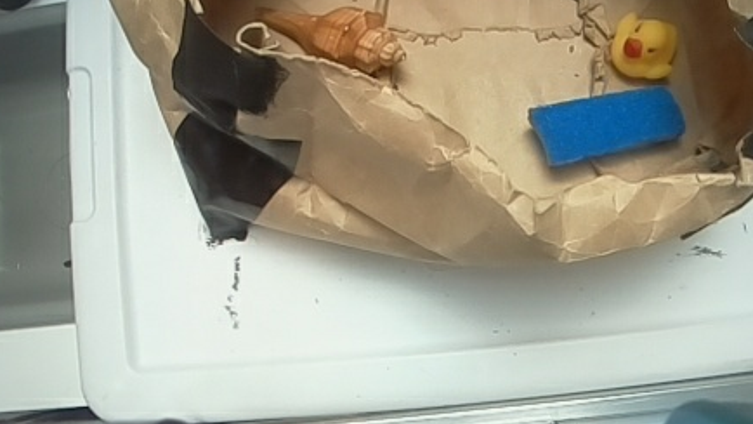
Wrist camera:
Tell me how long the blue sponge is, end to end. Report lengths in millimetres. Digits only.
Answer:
70
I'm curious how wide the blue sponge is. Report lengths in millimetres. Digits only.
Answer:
27
